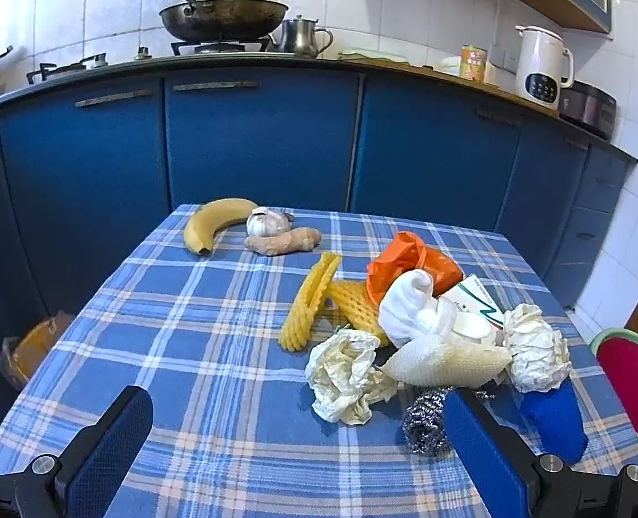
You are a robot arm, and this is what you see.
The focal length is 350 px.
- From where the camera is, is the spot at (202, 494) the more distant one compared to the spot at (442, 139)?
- no
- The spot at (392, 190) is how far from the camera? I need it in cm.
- 77 cm
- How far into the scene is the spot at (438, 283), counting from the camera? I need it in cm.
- 28 cm
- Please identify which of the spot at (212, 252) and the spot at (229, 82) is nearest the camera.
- the spot at (212, 252)
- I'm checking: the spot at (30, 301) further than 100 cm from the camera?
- no
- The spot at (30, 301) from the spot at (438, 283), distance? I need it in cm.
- 90 cm
